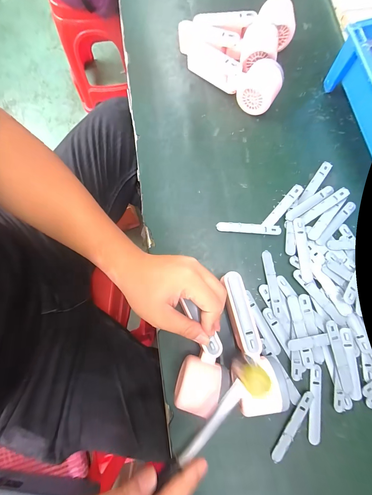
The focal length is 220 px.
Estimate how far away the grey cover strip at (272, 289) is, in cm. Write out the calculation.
Opposite edges: (266, 251), (279, 319)
Real span: about 10.0 cm
Apparent span = sqrt((279 - 266)^2 + (319 - 251)^2) = 69 px
Depth = focal length * real span / apparent span = 220 * 10.0 / 69 = 31.9 cm
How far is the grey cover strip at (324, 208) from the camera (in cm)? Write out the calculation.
Opposite edges: (302, 222), (348, 190)
Real span: about 8.6 cm
Apparent span = sqrt((348 - 302)^2 + (222 - 190)^2) = 56 px
Depth = focal length * real span / apparent span = 220 * 8.6 / 56 = 33.8 cm
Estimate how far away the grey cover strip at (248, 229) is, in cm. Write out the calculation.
Opposite edges: (215, 226), (281, 230)
Real span: about 10.0 cm
Apparent span = sqrt((281 - 215)^2 + (230 - 226)^2) = 66 px
Depth = focal length * real span / apparent span = 220 * 10.0 / 66 = 33.3 cm
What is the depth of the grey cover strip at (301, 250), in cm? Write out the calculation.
Opposite edges: (297, 217), (308, 283)
Real span: about 9.8 cm
Apparent span = sqrt((308 - 297)^2 + (283 - 217)^2) = 67 px
Depth = focal length * real span / apparent span = 220 * 9.8 / 67 = 32.2 cm
